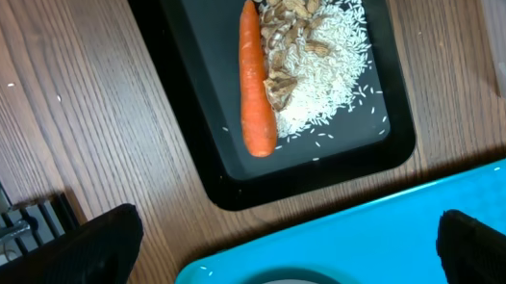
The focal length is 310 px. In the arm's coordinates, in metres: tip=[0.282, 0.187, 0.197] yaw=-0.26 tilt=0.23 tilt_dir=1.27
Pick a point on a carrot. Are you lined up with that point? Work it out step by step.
Carrot: pixel (258, 120)
Where the gripper would land: (288, 104)
Offset right in the image: about -0.025 m
Offset up in the image: about -0.014 m
Image right, in the arm's axes = (cos(yaw), sin(yaw)) = (cos(-0.26), sin(-0.26)) = (0.966, -0.257)
Image up, in the arm's axes = (-sin(yaw), cos(yaw)) = (0.257, 0.966)
Move = offset right * image right + offset up * image up = -0.025 * (0.966, -0.257) + (-0.014) * (0.257, 0.966) = (-0.028, -0.007) m
New position = tip + move = (0.282, 0.187) + (-0.028, -0.007) = (0.254, 0.180) m
Length of the move = sqrt((-0.028)^2 + (-0.007)^2) = 0.029 m
Lined up (within 0.02 m)? 0.029 >= 0.02, so no
